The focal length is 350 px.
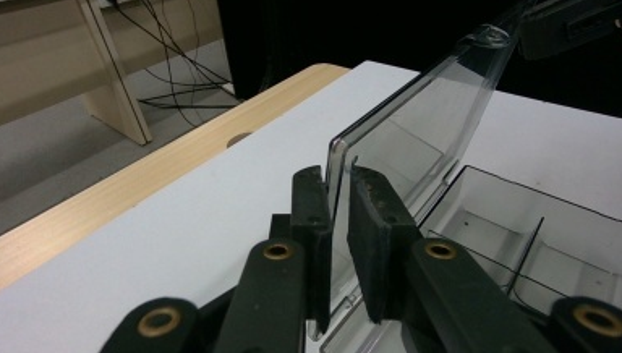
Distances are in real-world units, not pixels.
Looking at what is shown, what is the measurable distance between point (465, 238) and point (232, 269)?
18.0cm

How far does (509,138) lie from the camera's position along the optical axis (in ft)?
1.222

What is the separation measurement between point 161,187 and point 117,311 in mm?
161

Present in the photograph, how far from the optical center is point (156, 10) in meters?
1.413

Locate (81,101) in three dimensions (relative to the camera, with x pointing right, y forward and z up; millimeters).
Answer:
(-1362, 2056, 448)

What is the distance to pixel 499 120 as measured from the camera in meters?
0.399

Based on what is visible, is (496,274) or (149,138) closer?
(496,274)

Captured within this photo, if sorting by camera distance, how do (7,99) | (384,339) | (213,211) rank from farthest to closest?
(7,99)
(213,211)
(384,339)

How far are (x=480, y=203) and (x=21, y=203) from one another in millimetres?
1700

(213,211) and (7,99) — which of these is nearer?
(213,211)

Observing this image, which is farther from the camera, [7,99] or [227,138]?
[7,99]

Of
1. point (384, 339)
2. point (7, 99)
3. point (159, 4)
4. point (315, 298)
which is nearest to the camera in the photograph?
point (315, 298)

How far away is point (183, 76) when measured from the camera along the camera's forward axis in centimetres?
186.9

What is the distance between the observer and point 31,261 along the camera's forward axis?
1.012 ft

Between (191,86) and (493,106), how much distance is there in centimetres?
180.9

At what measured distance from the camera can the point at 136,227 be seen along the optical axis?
0.305 m

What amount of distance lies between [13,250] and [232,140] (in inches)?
9.53

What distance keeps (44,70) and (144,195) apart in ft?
4.042

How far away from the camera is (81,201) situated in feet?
1.207

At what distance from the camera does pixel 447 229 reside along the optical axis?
0.917ft

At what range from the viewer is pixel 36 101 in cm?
126.1

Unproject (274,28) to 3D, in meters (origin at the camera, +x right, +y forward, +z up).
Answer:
(-0.133, 1.269, 0.540)

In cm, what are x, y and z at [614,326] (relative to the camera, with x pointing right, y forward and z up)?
(4.5, 5.3, -2.2)
